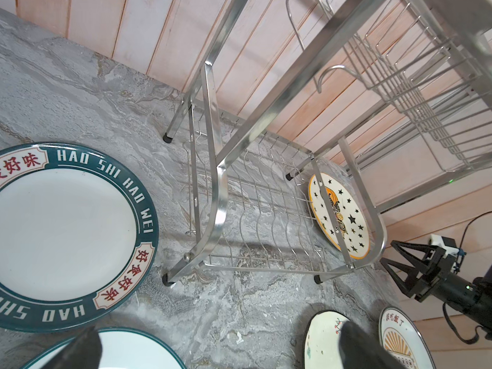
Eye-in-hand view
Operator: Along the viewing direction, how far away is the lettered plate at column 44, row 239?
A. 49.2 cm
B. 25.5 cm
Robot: B
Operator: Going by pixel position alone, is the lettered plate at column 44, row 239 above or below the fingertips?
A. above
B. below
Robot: A
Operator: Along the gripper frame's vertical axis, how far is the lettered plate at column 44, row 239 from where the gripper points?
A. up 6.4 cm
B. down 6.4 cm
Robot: B
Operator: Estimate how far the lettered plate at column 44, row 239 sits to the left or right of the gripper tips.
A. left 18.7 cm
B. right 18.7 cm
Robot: A
